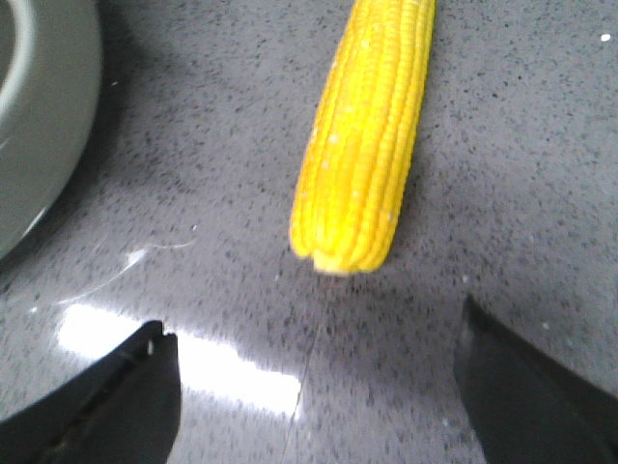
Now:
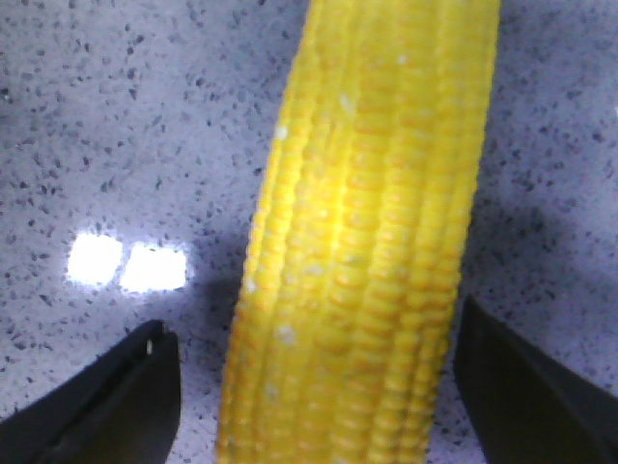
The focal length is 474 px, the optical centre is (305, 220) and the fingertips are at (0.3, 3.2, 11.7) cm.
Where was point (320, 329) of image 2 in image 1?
[348, 134]
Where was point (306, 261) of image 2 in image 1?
[343, 107]
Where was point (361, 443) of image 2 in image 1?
[365, 185]
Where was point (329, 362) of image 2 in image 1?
[352, 148]
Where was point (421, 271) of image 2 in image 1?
[395, 108]
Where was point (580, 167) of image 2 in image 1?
[486, 110]
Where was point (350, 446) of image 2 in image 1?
[360, 186]
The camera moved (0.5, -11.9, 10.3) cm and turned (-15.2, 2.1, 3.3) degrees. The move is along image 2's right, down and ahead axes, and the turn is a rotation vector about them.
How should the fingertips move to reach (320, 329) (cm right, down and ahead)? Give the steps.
In image 1: (348, 134)
Lens distortion: small
Corrected for the turn = (348, 134) rotated by (15.2, -2.1, -3.3) degrees = (324, -8)
Parallax in y = -8 - 329 = -337 px
Pixels from centre = -8 - 220 = -228 px
Depth = (focal length · move down - pixels from centre · move ahead) / parallax = (474 · (-11.9) - (-228) · 10.3) / (-337) = (-5640.6 - (-2348.4)) / (-337) = -3292.2 / (-337) = 9.8 cm
Right of the camera = (x - centre x) · depth / focal length = (320 - 305) · 9.8 / 474 = 0.3 cm
Down from the camera = (y - centre y) · depth / focal length = (329 - 220) · 9.8 / 474 = 2.3 cm
Offset = (right, down, depth) - fingertips = (0.3, 2.3, 9.8) - (0.3, 3.2, 11.7) = (0.0, -0.9, -1.9) cm
Would the fingertips close on that exact spot? maybe
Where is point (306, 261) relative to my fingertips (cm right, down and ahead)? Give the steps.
In image 1: (343, 107)
Lens distortion: small
Corrected for the turn = (343, 107) rotated by (15.2, -2.1, -3.3) degrees = (317, -40)
Parallax in y = -40 - 261 = -301 px
Pixels from centre = -40 - 220 = -260 px
Depth = (focal length · move down - pixels from centre · move ahead) / parallax = (474 · (-11.9) - (-260) · 10.3) / (-301) = (-5640.6 - (-2678)) / (-301) = -2962.6 / (-301) = 9.8 cm
Right of the camera = (x - centre x) · depth / focal length = (306 - 305) · 9.8 / 474 = 0.0 cm
Down from the camera = (y - centre y) · depth / focal length = (261 - 220) · 9.8 / 474 = 0.8 cm
Offset = (right, down, depth) - fingertips = (0.0, 0.8, 9.8) - (0.3, 3.2, 11.7) = (-0.3, -2.4, -1.9) cm
Would the fingertips close on that exact spot? no
